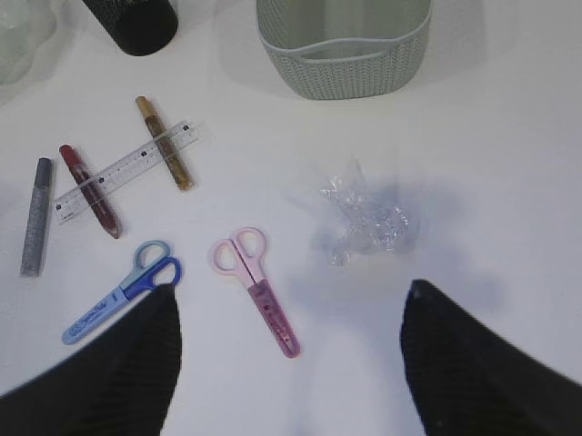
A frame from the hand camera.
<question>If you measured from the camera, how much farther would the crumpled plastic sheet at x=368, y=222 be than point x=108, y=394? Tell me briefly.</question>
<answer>Around 32.0 cm deeper.</answer>
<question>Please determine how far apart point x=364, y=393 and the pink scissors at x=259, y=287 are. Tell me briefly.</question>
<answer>Just about 11.9 cm.</answer>
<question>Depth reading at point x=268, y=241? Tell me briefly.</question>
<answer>Around 40.9 cm.</answer>
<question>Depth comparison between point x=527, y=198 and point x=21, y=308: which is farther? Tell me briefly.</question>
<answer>It's point x=21, y=308.</answer>
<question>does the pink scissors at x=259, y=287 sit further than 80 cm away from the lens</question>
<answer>nope</answer>
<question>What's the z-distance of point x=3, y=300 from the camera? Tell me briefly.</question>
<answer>Roughly 44.1 cm from the viewpoint.</answer>
